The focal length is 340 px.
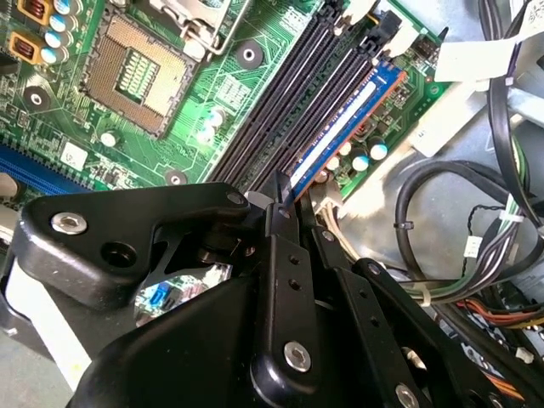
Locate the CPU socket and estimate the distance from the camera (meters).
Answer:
(137, 71), 0.153 meters

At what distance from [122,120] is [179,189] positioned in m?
0.088

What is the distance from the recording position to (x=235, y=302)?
0.257 feet

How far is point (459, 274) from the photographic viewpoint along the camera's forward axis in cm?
22.2

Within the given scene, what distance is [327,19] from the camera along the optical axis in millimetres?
128

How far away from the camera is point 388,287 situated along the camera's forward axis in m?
0.108

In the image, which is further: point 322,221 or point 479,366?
point 479,366

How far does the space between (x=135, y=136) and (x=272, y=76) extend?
7.6 centimetres

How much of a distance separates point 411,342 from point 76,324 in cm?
8.3

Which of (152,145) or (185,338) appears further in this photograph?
(152,145)

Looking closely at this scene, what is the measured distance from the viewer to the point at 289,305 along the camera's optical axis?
0.076m

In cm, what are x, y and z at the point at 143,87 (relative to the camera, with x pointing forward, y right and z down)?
(15.6, -6.0, -5.4)

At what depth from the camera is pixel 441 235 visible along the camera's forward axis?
0.206 meters

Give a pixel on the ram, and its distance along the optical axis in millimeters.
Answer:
(353,119), 142 millimeters

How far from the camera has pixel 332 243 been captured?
123mm

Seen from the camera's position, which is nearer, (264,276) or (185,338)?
(185,338)

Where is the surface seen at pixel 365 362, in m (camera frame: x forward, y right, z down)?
(0.070, 0.020, 0.034)

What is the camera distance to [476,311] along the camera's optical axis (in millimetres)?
196

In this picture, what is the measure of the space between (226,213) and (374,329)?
53 millimetres
